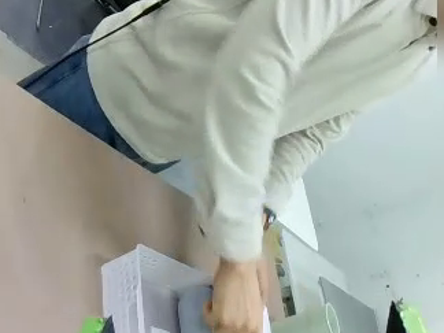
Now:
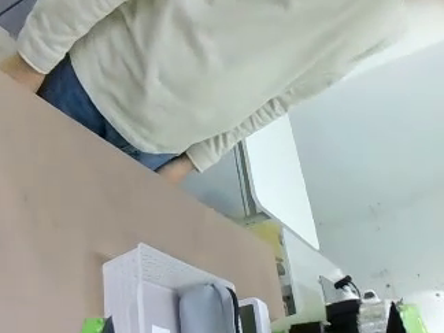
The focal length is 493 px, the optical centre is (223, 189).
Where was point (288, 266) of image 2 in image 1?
[287, 267]
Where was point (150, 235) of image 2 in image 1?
[148, 236]
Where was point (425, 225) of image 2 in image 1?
[424, 225]
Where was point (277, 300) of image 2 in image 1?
[277, 302]
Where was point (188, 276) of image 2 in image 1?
[187, 277]
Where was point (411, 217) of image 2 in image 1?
[410, 217]
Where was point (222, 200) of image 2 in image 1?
hidden
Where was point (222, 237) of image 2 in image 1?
hidden
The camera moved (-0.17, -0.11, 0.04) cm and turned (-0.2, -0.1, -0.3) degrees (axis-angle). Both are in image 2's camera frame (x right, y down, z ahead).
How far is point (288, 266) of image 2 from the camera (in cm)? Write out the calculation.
Same point in image 1: (287, 267)
Lens distortion: small
Corrected for the turn = (287, 267) rotated by (0.2, 0.1, 0.3) degrees = (287, 266)
Shift in x = 287 - 288 = -1 px, too small to triangulate
Depth by eye ≈ 200.5 cm
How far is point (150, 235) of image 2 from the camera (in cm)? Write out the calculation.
Same point in image 1: (148, 236)
Lens distortion: small
Corrected for the turn = (148, 236) rotated by (0.2, 0.1, 0.3) degrees = (149, 234)
Shift in x = 149 - 150 = -1 px, too small to triangulate
Depth by eye ≈ 83.5 cm
